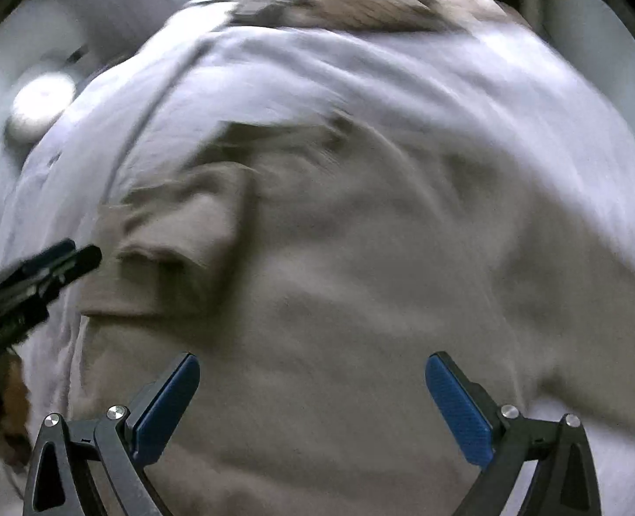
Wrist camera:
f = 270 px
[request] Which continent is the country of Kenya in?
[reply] Kenya is in Africa.
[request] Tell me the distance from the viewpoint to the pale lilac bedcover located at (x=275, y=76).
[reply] About 0.287m.
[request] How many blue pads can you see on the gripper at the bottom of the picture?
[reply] Two blue pads
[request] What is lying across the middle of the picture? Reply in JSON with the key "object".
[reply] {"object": "taupe garment"}
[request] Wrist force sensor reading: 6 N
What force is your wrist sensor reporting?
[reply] Your wrist sensor is reporting a force of 6 N.
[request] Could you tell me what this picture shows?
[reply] A taupe garment lies spread out on a pale lilac bedcover, with gripper jaws at the bottom of the view and a dark mechanical part at the left edge.
